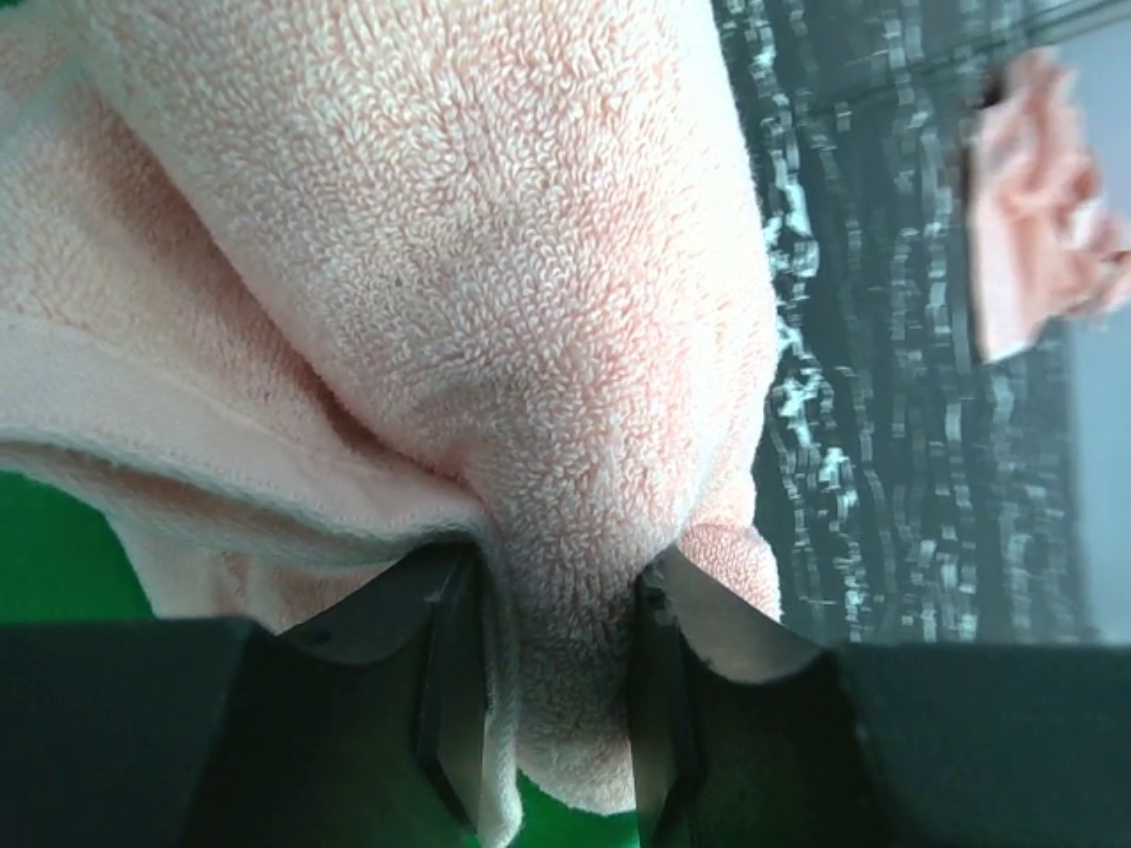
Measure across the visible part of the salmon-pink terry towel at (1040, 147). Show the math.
Actual size ≈ 23.8 cm
Opposite edges: (1031, 51), (1056, 316)
Apparent size = √((1056 − 1031)² + (316 − 51)²) = 266 px
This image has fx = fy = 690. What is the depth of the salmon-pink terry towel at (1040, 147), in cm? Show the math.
Depth = focal length × actual size ÷ apparent size = 690 × 23.8 ÷ 266 = 61.7 cm
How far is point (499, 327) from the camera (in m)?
0.11
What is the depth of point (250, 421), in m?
0.11
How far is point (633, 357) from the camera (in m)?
0.11
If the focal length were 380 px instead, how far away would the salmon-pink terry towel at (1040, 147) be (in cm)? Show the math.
Depth = focal length × actual size ÷ apparent size = 380 × 23.8 ÷ 266 = 34.0 cm
